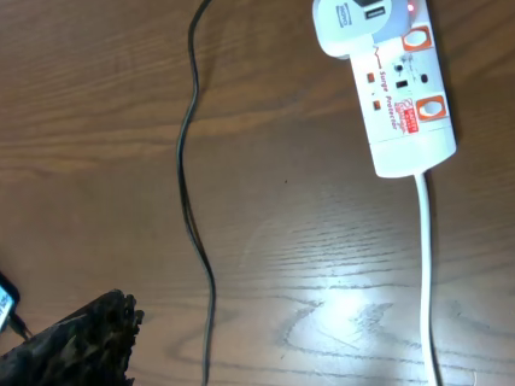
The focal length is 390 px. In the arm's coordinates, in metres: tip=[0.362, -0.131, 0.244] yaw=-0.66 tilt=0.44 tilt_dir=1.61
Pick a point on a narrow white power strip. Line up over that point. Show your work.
Narrow white power strip: pixel (376, 31)
Going straight down, the gripper lands at: (398, 180)
Gap right in the image ≈ -0.013 m
Gap up in the image ≈ 0.111 m
Image right, in the arm's axes = (cos(yaw), sin(yaw)) = (cos(-0.66), sin(-0.66)) = (0.790, -0.613)
Image up, in the arm's axes = (-sin(yaw), cos(yaw)) = (0.613, 0.790)
Move = gap right × image right + gap up × image up = -0.013 × (0.790, -0.613) + 0.111 × (0.613, 0.790) = (0.058, 0.096) m
Target = tip + move = (0.362, -0.131) + (0.058, 0.096) = (0.420, -0.035) m
Distance to move = √(0.058² + 0.096²) = 0.112 m
Lined up before moving (within 0.02 m)? 0.112 ≥ 0.02, so no
